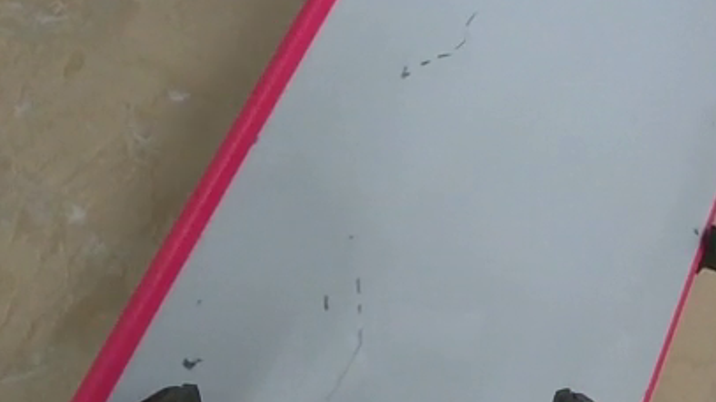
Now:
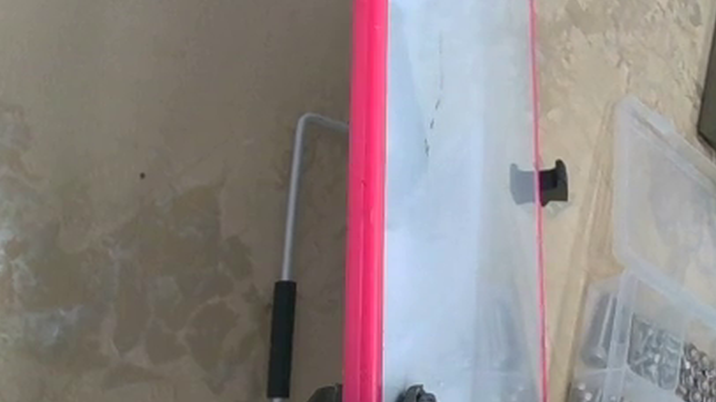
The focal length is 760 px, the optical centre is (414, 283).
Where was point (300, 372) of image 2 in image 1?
hidden
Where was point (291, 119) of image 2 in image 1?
hidden
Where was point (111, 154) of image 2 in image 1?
hidden
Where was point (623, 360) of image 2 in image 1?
out of view
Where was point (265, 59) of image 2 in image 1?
hidden
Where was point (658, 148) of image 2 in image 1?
out of view
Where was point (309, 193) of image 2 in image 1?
hidden
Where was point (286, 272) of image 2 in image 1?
hidden
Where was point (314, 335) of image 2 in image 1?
hidden
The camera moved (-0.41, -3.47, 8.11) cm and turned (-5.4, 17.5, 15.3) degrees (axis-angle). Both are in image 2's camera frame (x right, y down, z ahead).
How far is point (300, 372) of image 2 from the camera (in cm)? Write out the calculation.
Match in image 1: hidden, so can't triangulate
Estimated depth ≈ 34.7 cm
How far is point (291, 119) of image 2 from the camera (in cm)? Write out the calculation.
Match in image 1: hidden, so can't triangulate
Estimated depth ≈ 37.2 cm
